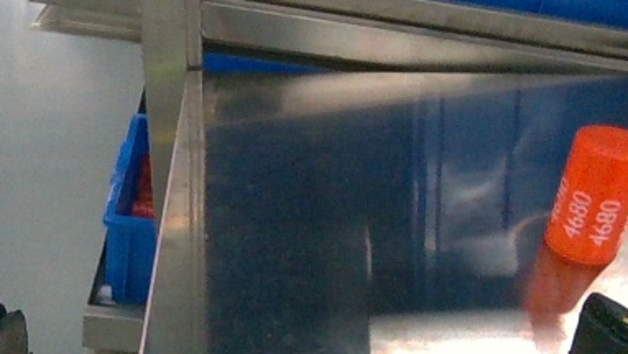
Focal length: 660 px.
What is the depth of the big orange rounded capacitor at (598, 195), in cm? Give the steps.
Actual size: about 9.2 cm
Edges: (577, 260), (621, 129)
Size in the image = sqrt((621 - 577)^2 + (260 - 129)^2) = 138 px
Distance = focal length * actual size / size in the image = 660 * 9.2 / 138 = 44.0 cm
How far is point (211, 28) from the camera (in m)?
0.733
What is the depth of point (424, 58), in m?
0.765
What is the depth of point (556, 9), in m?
0.819
